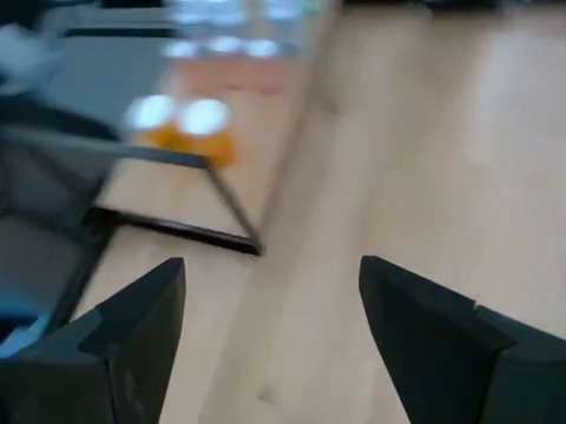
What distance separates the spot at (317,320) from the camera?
377 mm
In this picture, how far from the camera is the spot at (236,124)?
454 mm
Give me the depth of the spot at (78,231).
422 mm
